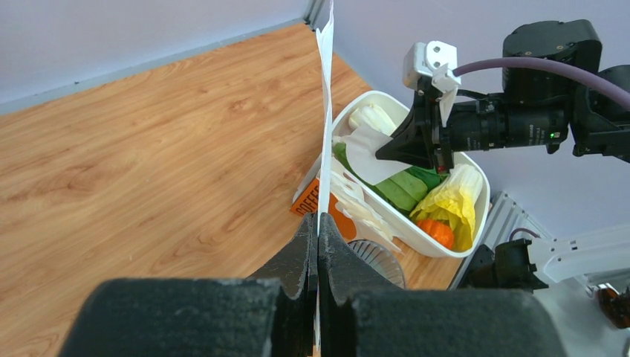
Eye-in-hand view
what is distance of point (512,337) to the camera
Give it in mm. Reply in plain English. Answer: Point (512,337) is at a depth of 30 millimetres.
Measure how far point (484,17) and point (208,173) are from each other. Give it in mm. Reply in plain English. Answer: Straight-line distance, point (484,17) to point (208,173): 654 millimetres.
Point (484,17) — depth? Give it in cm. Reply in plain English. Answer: Measured from the camera, point (484,17) is 68.2 centimetres away.
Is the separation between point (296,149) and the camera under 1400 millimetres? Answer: yes
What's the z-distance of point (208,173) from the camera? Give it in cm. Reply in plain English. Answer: From where the picture was taken, point (208,173) is about 55.6 centimetres away.
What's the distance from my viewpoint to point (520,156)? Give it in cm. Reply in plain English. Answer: Looking through the camera, point (520,156) is about 78.2 centimetres away.
